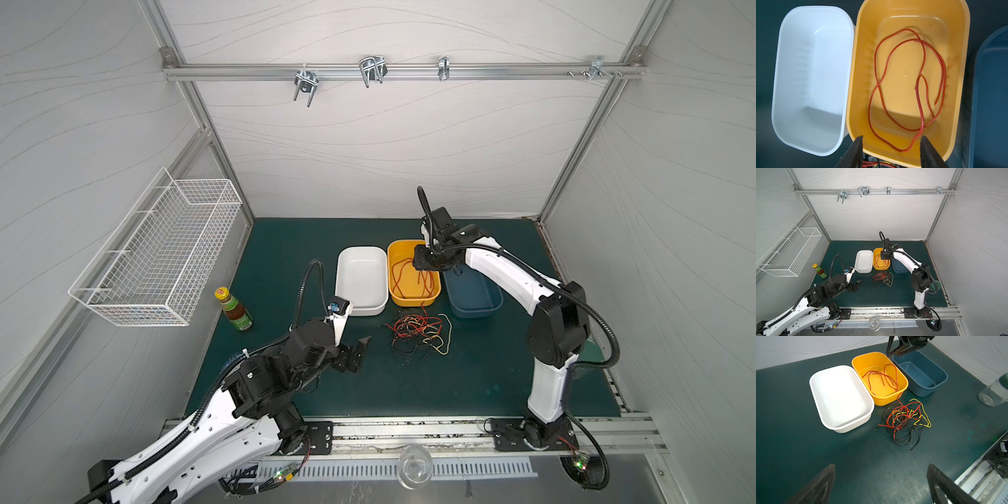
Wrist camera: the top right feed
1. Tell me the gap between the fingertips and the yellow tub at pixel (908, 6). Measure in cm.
20.5
